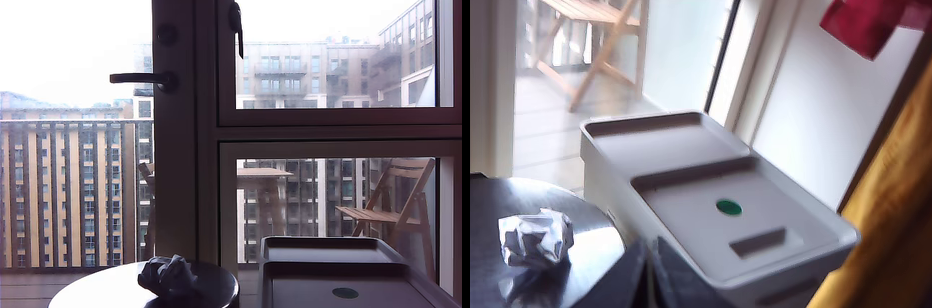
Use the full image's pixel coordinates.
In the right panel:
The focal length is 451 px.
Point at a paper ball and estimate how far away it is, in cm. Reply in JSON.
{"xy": [536, 239], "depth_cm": 44.6}
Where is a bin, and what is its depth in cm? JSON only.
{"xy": [707, 248], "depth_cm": 51.7}
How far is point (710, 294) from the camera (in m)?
0.10
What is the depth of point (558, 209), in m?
0.55
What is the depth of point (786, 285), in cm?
54.1
